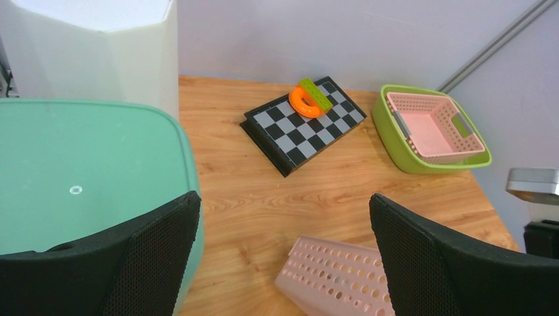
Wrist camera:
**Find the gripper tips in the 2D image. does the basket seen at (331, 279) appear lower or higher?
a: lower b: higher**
a

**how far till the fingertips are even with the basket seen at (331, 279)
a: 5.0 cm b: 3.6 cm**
a

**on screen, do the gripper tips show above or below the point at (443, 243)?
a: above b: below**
a

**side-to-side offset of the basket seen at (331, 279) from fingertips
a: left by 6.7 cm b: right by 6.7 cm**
b

